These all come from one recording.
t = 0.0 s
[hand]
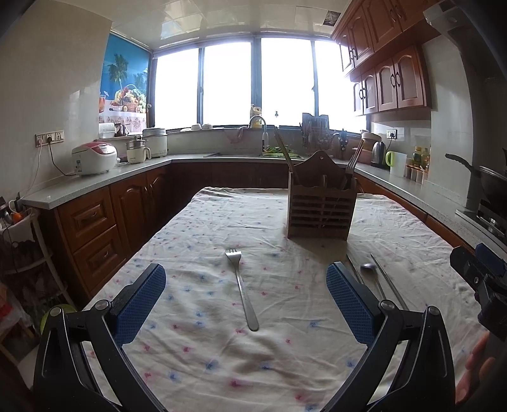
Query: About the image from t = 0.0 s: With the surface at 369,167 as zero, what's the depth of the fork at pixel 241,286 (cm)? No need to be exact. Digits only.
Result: -98
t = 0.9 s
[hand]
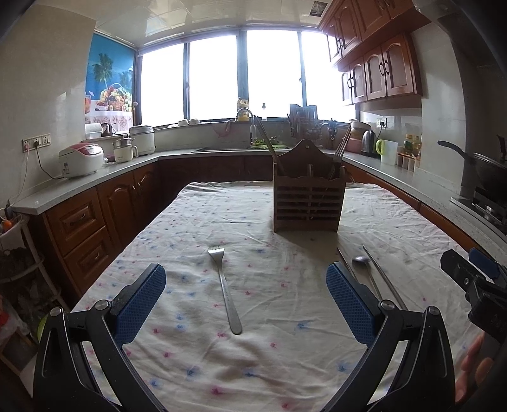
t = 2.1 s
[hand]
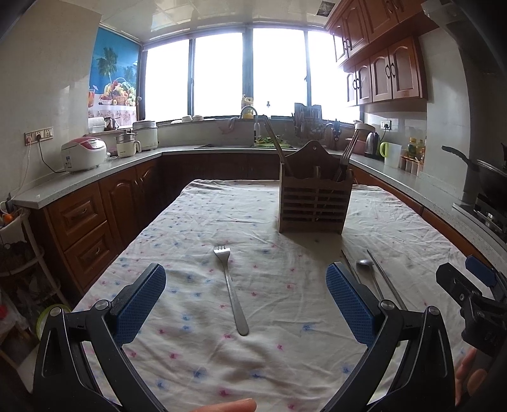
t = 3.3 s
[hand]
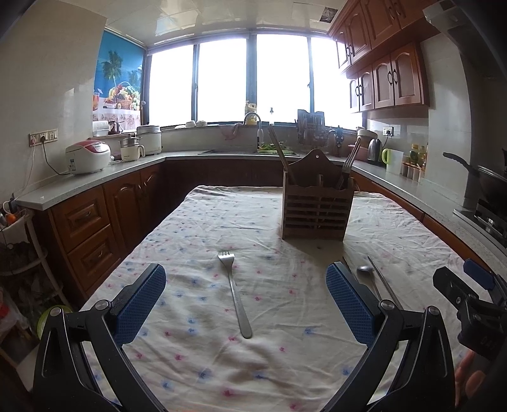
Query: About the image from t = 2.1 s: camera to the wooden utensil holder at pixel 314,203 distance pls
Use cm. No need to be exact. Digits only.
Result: 37
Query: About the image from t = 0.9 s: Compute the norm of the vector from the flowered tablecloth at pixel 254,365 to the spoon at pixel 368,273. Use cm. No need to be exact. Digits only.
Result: 23
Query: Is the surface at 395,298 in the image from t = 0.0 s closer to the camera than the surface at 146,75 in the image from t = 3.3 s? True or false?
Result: true
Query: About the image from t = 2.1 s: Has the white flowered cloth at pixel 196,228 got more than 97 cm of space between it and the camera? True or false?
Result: false
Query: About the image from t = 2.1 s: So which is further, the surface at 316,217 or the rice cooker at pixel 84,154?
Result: rice cooker at pixel 84,154
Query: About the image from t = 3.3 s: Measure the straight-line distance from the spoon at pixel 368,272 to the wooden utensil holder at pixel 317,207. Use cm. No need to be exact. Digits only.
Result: 16
